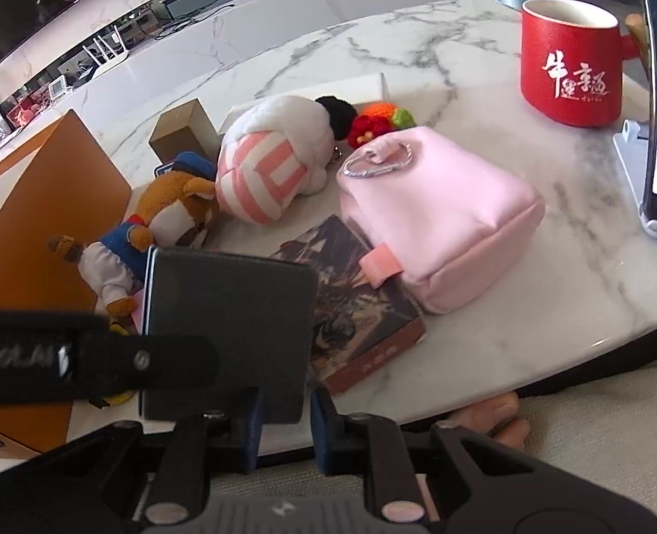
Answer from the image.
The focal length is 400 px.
Give an estimate of the distance between the grey box at [233, 332] and the surface at [86, 37]. Write 'skip' for anything that's not in the picture.
205.6 centimeters
Locate a book with one point. Write 'skip' for anything that's not in the picture.
[357, 305]
Where in the image can you see the pouch? Write 'skip' for anything that's not in the picture.
[438, 214]
Can you see whether the surface at [444, 284] or the surface at [134, 267] is farther from the camera?
the surface at [134, 267]
Find the mug and give the pixel. Write 'skip' for anything that's not in the picture.
[572, 63]
